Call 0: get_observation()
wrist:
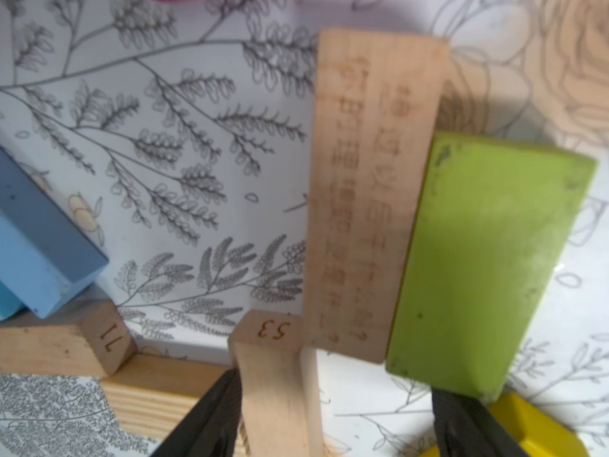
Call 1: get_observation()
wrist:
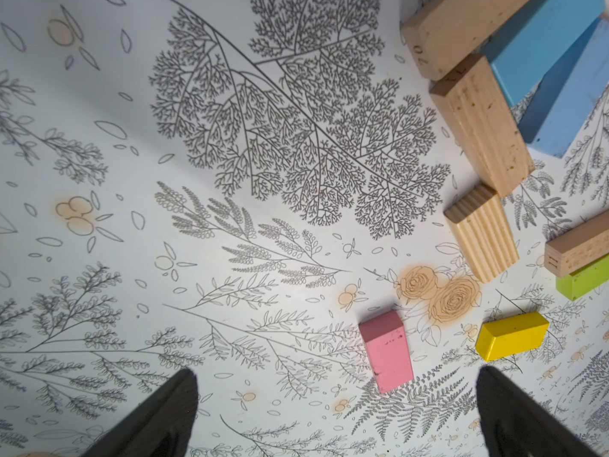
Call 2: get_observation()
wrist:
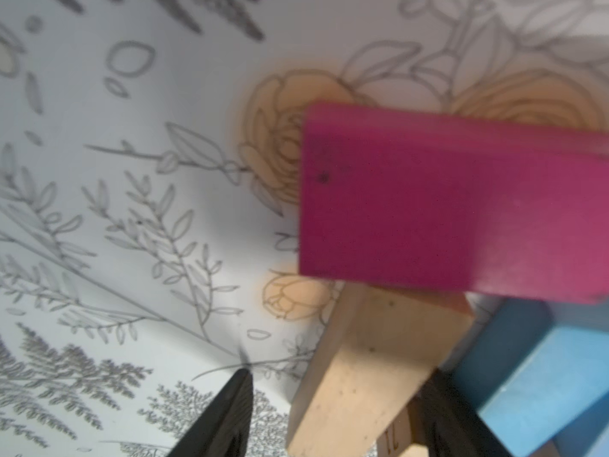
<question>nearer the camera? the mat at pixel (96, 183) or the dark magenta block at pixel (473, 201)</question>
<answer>the dark magenta block</answer>
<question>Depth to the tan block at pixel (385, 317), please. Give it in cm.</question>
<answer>6.1 centimeters</answer>
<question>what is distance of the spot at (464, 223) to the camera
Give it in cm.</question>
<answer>4.7 centimeters</answer>
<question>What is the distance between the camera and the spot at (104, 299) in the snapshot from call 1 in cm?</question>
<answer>15.8 centimeters</answer>
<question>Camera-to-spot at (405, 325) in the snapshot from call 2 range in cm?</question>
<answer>6.1 centimeters</answer>
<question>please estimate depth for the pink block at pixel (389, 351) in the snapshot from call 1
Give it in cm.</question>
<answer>19.8 centimeters</answer>
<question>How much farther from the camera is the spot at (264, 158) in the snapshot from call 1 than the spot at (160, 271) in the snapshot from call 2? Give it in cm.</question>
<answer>5.9 centimeters</answer>
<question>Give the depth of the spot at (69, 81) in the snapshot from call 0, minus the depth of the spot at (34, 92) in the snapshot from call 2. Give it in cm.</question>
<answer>3.3 centimeters</answer>
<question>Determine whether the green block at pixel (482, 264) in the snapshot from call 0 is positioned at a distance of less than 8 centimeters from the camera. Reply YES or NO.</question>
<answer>YES</answer>
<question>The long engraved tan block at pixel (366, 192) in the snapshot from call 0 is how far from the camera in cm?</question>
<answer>6.2 centimeters</answer>
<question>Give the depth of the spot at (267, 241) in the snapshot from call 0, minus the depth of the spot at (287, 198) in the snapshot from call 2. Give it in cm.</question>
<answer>2.9 centimeters</answer>
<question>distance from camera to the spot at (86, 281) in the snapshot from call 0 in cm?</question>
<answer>11.5 centimeters</answer>
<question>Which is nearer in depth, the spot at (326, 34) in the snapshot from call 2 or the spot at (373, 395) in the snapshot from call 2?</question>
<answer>the spot at (326, 34) in the snapshot from call 2</answer>
